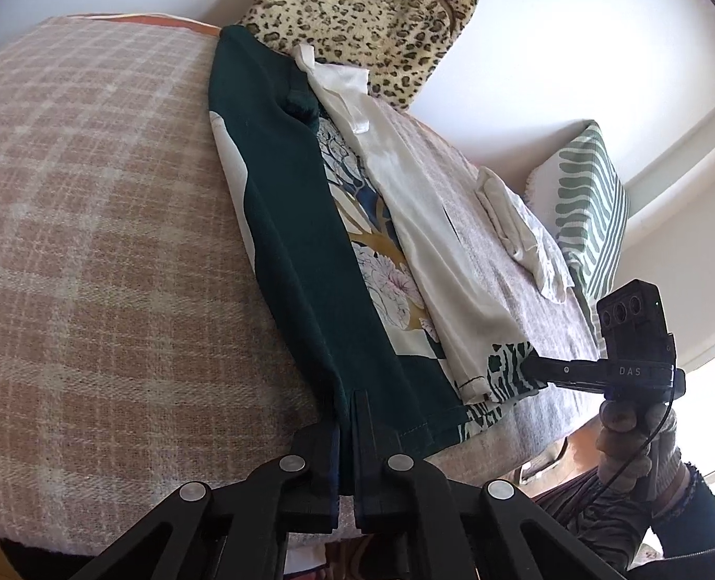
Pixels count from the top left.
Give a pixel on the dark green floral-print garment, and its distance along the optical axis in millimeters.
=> (293, 241), 186 millimetres
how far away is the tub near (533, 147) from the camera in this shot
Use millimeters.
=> I'd need a view that shows the tub, and this one doesn't.
